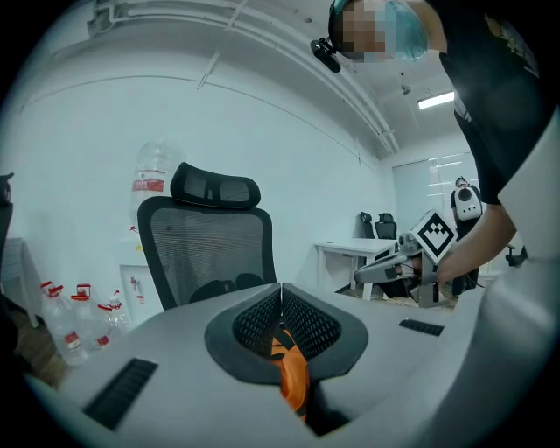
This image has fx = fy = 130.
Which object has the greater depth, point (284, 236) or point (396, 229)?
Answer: point (396, 229)
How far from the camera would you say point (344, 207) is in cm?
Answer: approx. 168.3 cm
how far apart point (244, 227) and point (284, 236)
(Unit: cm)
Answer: approx. 63.1 cm
